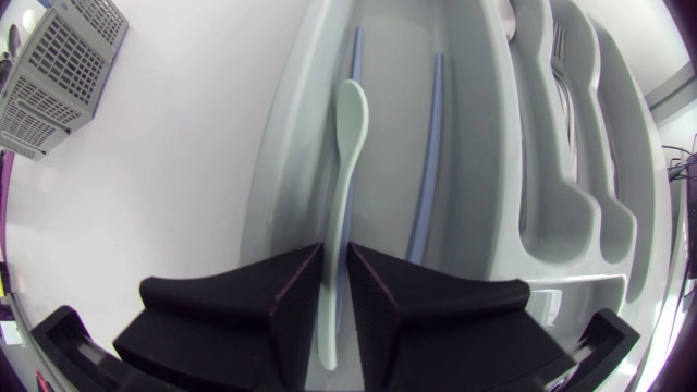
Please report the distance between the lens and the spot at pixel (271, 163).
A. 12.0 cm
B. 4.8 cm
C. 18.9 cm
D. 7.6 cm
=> D
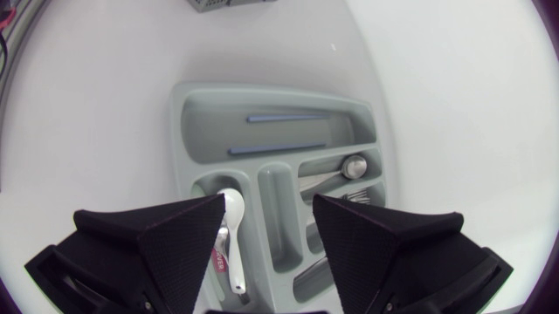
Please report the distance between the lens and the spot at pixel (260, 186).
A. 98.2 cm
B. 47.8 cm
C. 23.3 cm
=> C
